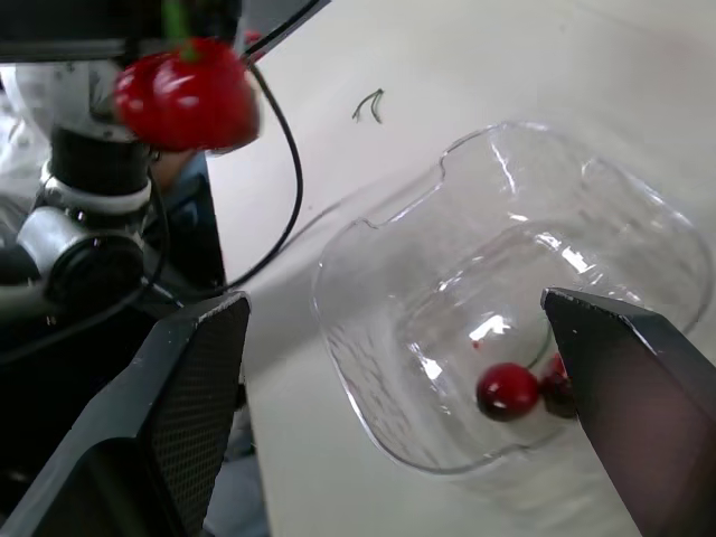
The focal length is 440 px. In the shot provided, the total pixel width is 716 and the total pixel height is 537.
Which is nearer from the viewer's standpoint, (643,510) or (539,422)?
(643,510)

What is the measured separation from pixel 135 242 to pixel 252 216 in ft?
0.44

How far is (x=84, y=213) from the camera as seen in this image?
0.971 ft

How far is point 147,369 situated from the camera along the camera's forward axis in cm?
6.5

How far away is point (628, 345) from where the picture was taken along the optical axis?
0.234 feet

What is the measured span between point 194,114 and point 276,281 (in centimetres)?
25.3

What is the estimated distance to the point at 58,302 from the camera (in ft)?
1.00

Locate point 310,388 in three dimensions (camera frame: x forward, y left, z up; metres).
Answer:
(0.301, 0.035, -0.081)

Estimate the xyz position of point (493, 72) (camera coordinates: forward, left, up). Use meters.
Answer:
(0.366, -0.111, 0.165)

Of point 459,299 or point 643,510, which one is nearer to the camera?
point 643,510

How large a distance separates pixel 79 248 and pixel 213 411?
27.7 cm

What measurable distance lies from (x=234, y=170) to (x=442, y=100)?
256 millimetres

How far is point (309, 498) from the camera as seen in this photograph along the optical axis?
10.33 inches

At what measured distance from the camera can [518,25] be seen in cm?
38.0

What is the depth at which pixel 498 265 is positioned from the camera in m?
0.27

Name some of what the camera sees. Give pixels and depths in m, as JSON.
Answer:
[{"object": "bare stem", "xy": [377, 94], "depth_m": 0.438}]

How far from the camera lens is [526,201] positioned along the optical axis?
28.1cm

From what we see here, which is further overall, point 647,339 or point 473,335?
point 473,335
